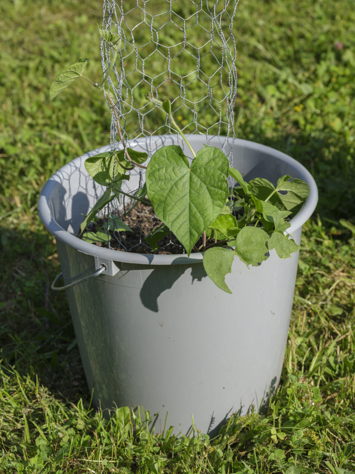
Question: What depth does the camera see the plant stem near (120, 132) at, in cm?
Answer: I'd say 72.8 centimetres.

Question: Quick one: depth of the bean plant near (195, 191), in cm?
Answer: Around 65.6 centimetres.

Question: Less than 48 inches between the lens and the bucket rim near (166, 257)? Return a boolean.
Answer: True

